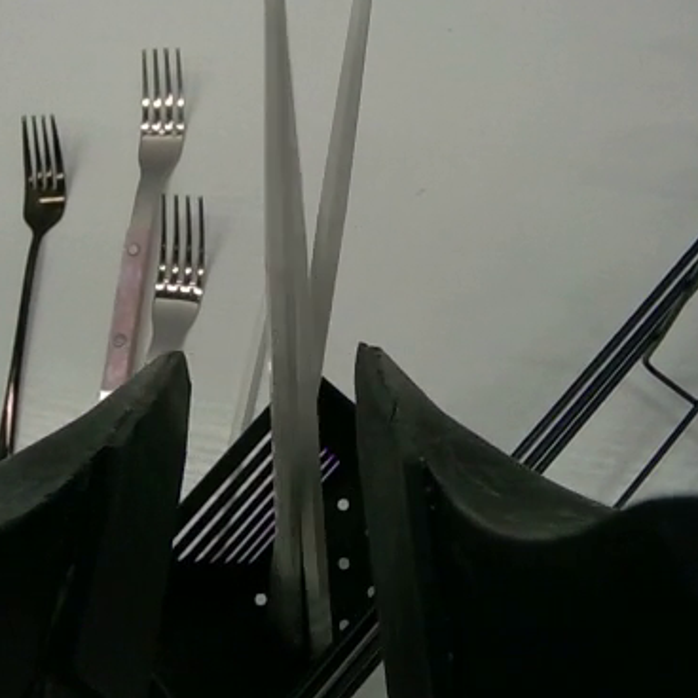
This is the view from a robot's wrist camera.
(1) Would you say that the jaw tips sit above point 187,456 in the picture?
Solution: Yes.
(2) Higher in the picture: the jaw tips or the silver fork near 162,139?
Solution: In the picture, the silver fork near 162,139 appears higher than the jaw tips.
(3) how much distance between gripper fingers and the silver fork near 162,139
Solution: The silver fork near 162,139 sits 275 millimetres from the gripper's fingertips.
